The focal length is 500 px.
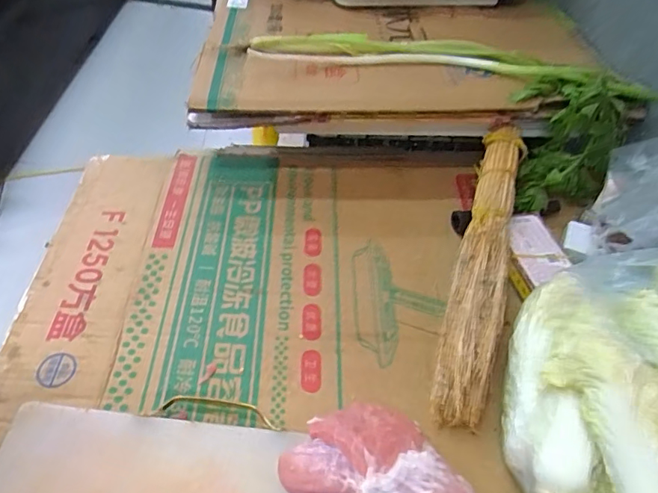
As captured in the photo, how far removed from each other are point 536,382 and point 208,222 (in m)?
0.372

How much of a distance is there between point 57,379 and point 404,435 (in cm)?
30.4

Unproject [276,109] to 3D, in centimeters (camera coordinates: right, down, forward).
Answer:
(-6.1, -15.6, 56.7)

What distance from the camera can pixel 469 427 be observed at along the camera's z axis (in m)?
0.430

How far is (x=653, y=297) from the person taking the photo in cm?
41.3

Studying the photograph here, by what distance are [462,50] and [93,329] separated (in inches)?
22.19

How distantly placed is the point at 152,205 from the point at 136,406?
254 mm

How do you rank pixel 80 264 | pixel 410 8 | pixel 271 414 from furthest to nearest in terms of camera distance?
pixel 410 8, pixel 80 264, pixel 271 414

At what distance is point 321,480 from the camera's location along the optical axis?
0.333 m

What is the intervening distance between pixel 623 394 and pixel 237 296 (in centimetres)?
33.1

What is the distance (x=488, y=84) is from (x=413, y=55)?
0.103 metres

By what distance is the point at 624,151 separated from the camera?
521mm

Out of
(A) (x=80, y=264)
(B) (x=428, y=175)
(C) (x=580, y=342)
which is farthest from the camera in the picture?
(B) (x=428, y=175)

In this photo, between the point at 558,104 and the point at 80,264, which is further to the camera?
the point at 558,104

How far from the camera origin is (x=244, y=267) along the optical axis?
1.747ft

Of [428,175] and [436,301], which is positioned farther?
[428,175]

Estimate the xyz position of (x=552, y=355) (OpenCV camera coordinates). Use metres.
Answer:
(0.168, 0.083, 0.395)

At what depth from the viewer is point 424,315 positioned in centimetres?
50.7

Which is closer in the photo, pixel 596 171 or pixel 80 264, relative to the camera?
pixel 80 264

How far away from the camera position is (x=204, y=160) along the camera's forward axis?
0.640 metres

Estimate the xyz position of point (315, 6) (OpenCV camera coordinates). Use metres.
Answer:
(-0.024, -0.396, 0.827)

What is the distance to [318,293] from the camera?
51.2 centimetres

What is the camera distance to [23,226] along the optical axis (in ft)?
5.307
